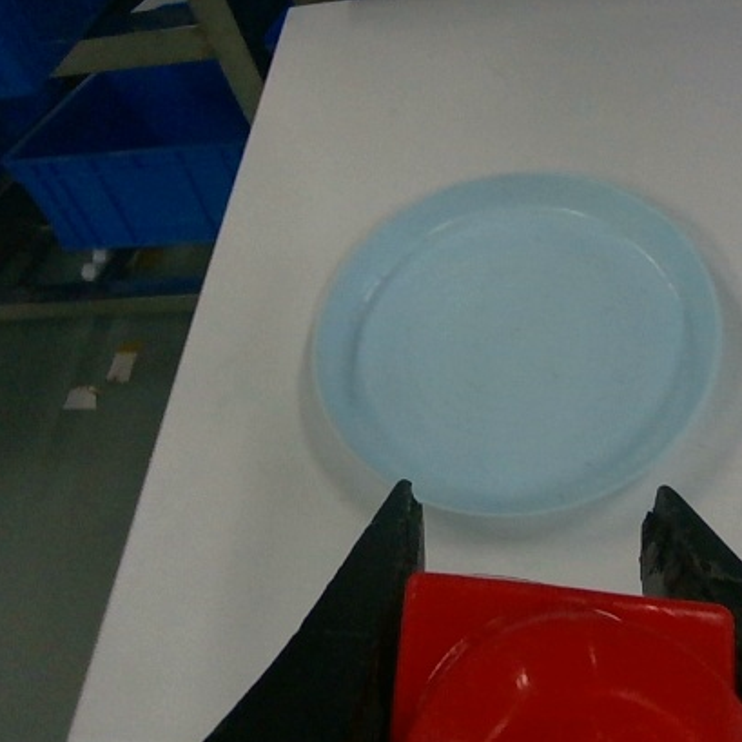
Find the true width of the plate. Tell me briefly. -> The width across the plate works out to 18.3cm.
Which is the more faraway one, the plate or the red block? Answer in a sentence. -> Between the plate and the red block, the object deeper in the scene is the plate.
